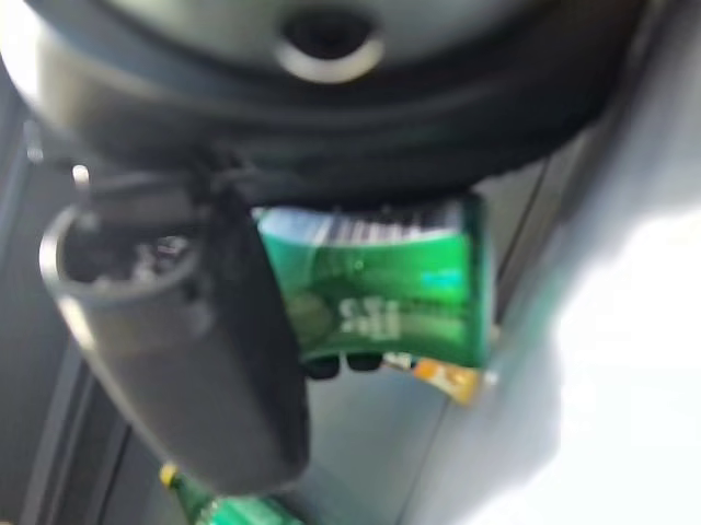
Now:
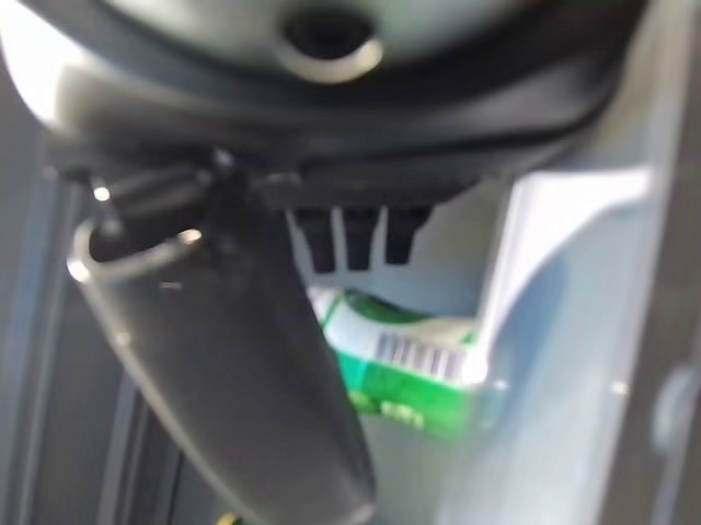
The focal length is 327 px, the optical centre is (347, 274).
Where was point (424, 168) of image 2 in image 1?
on the gripper
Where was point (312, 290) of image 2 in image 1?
hidden
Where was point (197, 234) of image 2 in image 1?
moved
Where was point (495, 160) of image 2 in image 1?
on the gripper
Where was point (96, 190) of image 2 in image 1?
on the gripper
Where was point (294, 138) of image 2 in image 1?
on the gripper
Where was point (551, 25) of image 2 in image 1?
on the gripper
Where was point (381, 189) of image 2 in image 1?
on the gripper
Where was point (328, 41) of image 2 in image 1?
on the gripper
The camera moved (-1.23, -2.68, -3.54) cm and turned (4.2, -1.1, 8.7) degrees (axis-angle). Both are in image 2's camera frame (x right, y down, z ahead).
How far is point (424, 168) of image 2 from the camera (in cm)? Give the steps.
In image 1: it moves with the camera, so can't triangulate
Estimated depth ≈ 6.1 cm
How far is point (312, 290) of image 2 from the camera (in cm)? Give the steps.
In image 1: hidden, so can't triangulate
Estimated depth ≈ 13.7 cm
